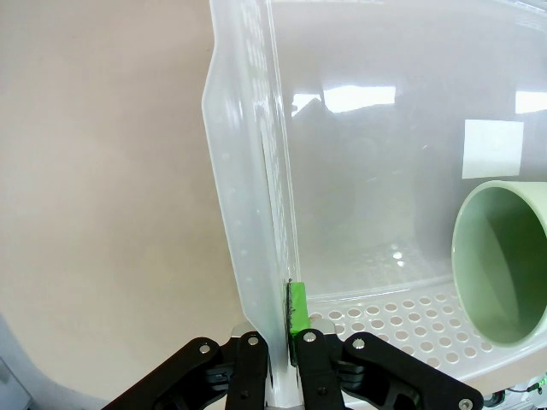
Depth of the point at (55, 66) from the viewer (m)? 0.163 m
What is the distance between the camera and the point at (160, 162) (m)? 0.185 m
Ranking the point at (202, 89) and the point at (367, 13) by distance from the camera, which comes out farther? the point at (202, 89)
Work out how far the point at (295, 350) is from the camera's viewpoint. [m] 0.095 m
